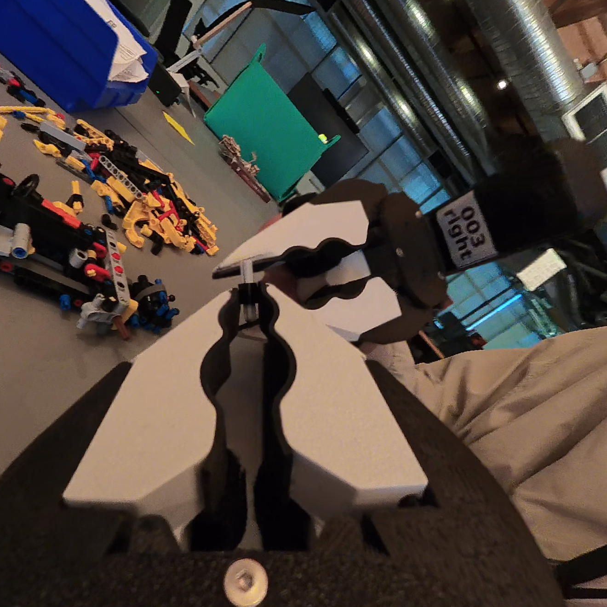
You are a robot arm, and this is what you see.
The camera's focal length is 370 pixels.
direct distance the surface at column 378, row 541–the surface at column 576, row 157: 0.6 ft
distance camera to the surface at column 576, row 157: 0.6 ft
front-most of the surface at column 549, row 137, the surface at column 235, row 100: the surface at column 235, row 100
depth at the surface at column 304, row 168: 4.6 ft
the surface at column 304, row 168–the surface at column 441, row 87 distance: 14.7 ft
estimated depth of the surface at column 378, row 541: 0.2 ft
